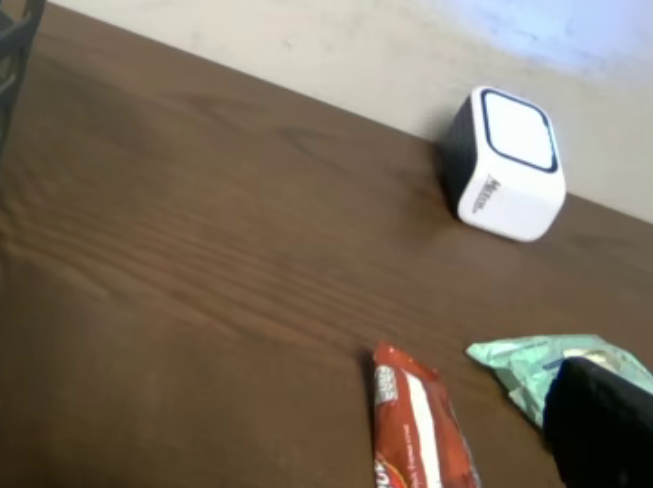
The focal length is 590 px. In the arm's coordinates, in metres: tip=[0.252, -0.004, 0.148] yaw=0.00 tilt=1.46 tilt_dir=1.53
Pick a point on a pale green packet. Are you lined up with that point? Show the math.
Pale green packet: pixel (525, 360)
Where the gripper would land, going straight down: below the image
Error right in the image ≈ 0.223 m
Error up in the image ≈ 0.182 m
Image right, in the arm's axes = (cos(yaw), sin(yaw)) = (cos(0.00), sin(0.00)) = (1.000, 0.000)
Image up, in the arm's axes = (-sin(yaw), cos(yaw)) = (0.000, 1.000)
Move = error right * image right + error up * image up = 0.223 * (1.000, 0.000) + 0.182 * (0.000, 1.000) = (0.223, 0.182) m
New position = tip + move = (0.252, -0.004) + (0.223, 0.182) = (0.475, 0.178) m
Length of the move = sqrt(0.223^2 + 0.182^2) = 0.288 m
Lined up (within 0.02 m)? 0.288 >= 0.02, so no
